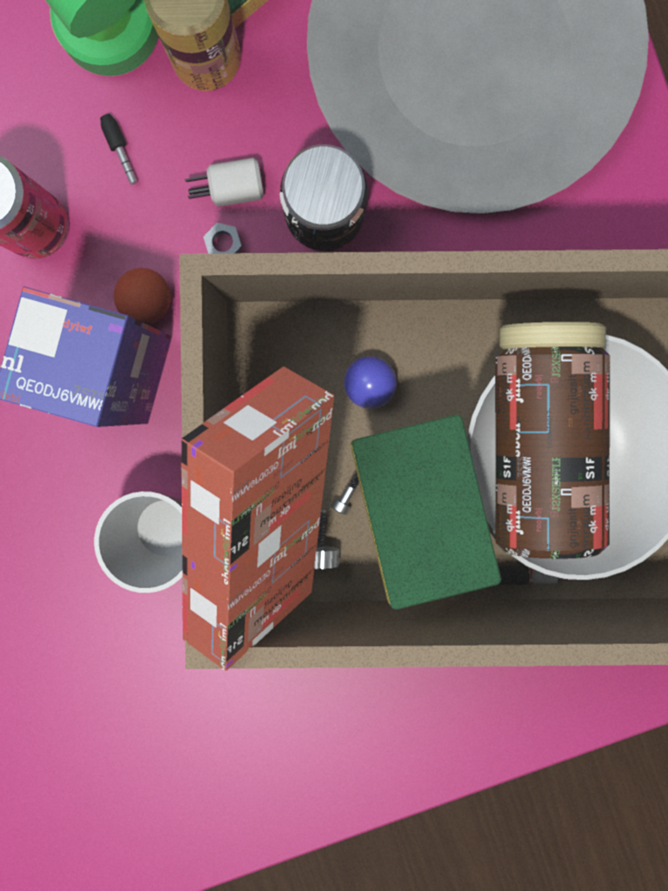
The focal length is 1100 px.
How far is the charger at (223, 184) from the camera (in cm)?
78.6
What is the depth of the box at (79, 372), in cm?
67.0
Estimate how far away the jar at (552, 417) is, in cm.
68.5
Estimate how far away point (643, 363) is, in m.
0.778
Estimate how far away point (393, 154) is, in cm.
84.0
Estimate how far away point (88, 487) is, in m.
0.862
